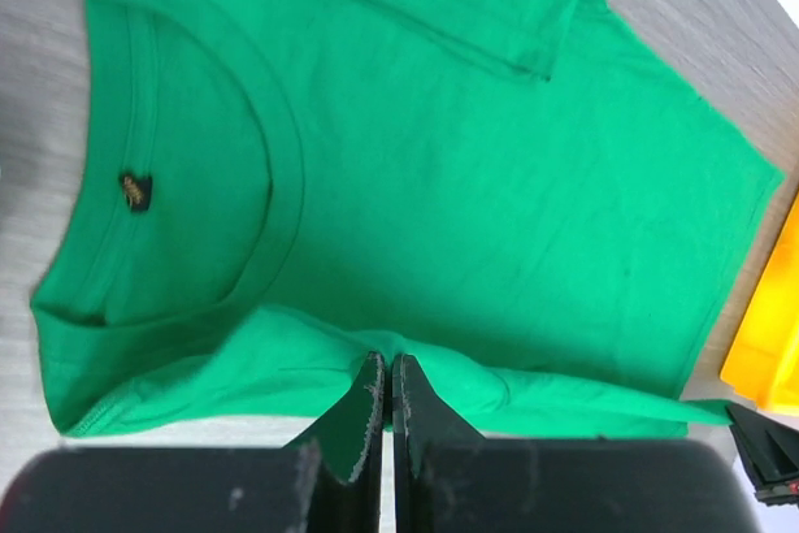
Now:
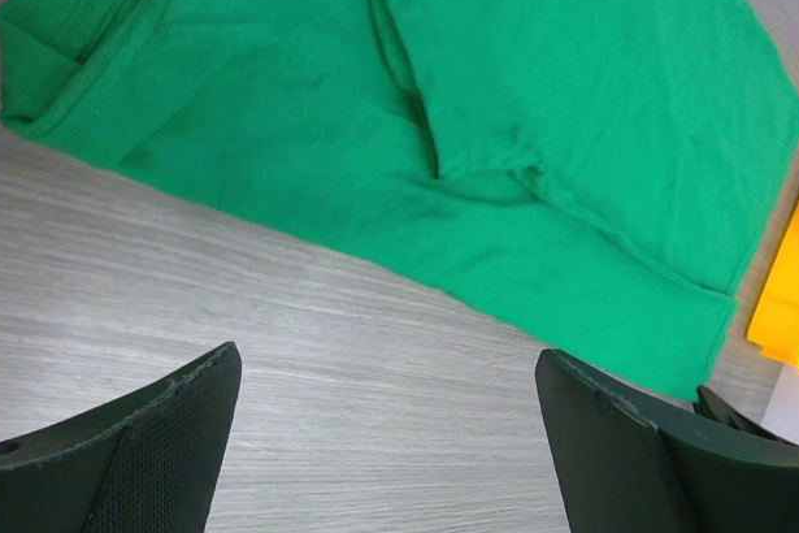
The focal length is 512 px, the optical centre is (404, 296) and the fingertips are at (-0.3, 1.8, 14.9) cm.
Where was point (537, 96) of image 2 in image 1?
[482, 236]
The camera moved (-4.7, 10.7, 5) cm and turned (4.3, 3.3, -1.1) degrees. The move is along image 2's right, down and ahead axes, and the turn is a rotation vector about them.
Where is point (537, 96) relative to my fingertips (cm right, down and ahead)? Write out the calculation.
In image 1: (482, 236)
Lens distortion: small
Without the rotation = (482, 236) rotated by (-4.3, -3.3, 1.1) degrees = (452, 276)
Parallax in y = 276 - 96 = 180 px
Pixels from centre = 276 - 296 = -20 px
Depth = (focal length × move down - pixels from centre × move ahead) / parallax = (512 × 10.7 - (-20) × 5) / 180 = (5478.4 - (-100)) / 180 = 5578.4 / 180 = 31.0 cm
Right of the camera = (x - centre x) × depth / focal length = (537 - 404) × 31.0 / 512 = 8.1 cm
Down from the camera = (y - centre y) × depth / focal length = (96 - 296) × 31.0 / 512 = -12.1 cm
Offset = (right, down, depth) - fingertips = (8.1, -12.1, 31.0) - (-0.3, 1.8, 14.9) = (8.4, -13.9, 16.1) cm
Would the fingertips close on that exact spot? no
